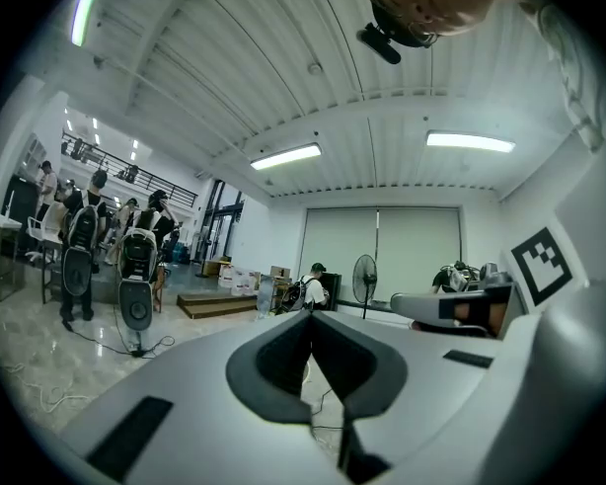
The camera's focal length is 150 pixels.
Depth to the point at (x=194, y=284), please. around 2.81 m
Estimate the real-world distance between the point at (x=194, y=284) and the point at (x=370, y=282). around 3.50 m
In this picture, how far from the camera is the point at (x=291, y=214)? around 3.72 m
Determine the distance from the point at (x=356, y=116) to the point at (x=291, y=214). around 2.71 m
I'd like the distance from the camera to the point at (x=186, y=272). around 3.76 m
